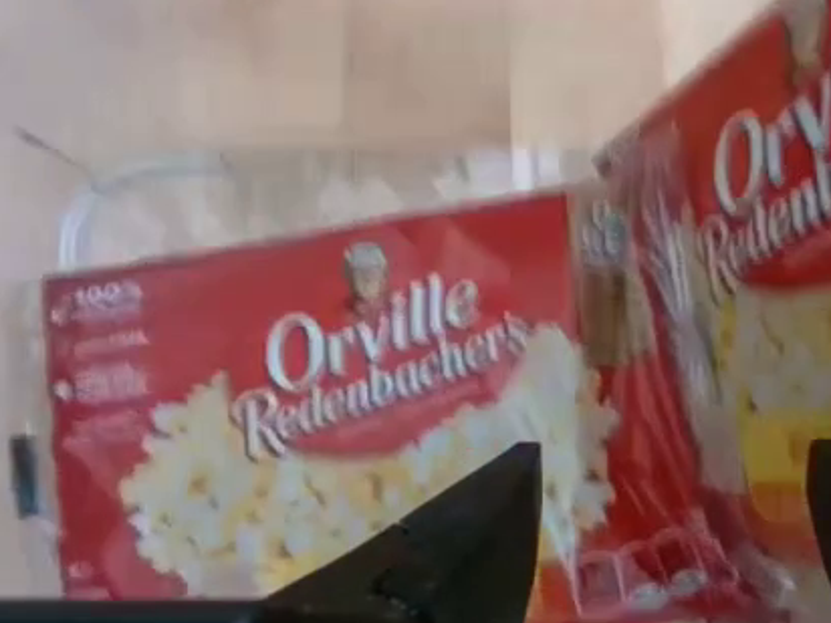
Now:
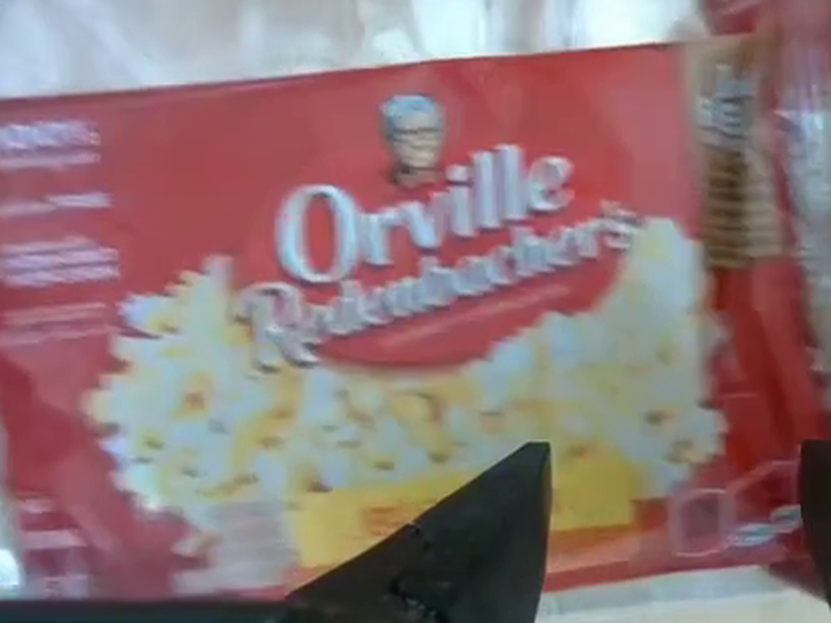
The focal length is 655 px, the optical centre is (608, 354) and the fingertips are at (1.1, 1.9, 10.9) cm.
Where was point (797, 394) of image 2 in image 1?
[680, 470]
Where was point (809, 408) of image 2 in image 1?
[690, 482]
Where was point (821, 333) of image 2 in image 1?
[692, 419]
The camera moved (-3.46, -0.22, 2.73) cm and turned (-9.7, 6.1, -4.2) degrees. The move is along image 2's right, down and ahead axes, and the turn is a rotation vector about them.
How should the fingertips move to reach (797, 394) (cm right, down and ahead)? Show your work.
Same point in image 1: (680, 470)
Lens distortion: small
With the camera's turn undone = (680, 470) rotated by (9.7, -6.1, 4.2) degrees = (605, 360)
Shift in x = 605 − 797 = -192 px
Pixels from centre = 605 − 608 = -3 px
Depth = (focal length × move right − pixels from centre × move ahead) ÷ shift = (655 × (-3.46) − (-3) × 2.73) ÷ (-192) = (-2266.3 − (-8.19)) ÷ (-192) = -2258.11 ÷ (-192) = 11.8 cm
Right of the camera = (x − centre x) × depth ÷ focal length = (797 − 608) × 11.8 ÷ 655 = 3.4 cm
Down from the camera = (y − centre y) × depth ÷ focal length = (394 − 354) × 11.8 ÷ 655 = 0.7 cm
From the fingertips = (right, down, depth) − fingertips = (3.4, 0.7, 11.8) − (1.1, 1.9, 10.9) = (2.3, -1.2, 0.9) cm
Would the fingertips close on that exact spot? maybe
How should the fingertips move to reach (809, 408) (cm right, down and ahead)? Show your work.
Same point in image 1: (690, 482)
Lens distortion: small
With the camera's turn undone = (690, 482) rotated by (9.7, -6.1, 4.2) degrees = (614, 372)
Shift in x = 614 − 809 = -195 px
Pixels from centre = 614 − 608 = 6 px
Depth = (focal length × move right − pixels from centre × move ahead) ÷ shift = (655 × (-3.46) − 6 × 2.73) ÷ (-195) = (-2266.3 − 16.38) ÷ (-195) = -2282.68 ÷ (-195) = 11.7 cm
Right of the camera = (x − centre x) × depth ÷ focal length = (809 − 608) × 11.7 ÷ 655 = 3.6 cm
Down from the camera = (y − centre y) × depth ÷ focal length = (408 − 354) × 11.7 ÷ 655 = 1.0 cm
From the fingertips = (right, down, depth) − fingertips = (3.6, 1.0, 11.7) − (1.1, 1.9, 10.9) = (2.5, -0.9, 0.8) cm
Would the fingertips close on that exact spot? maybe
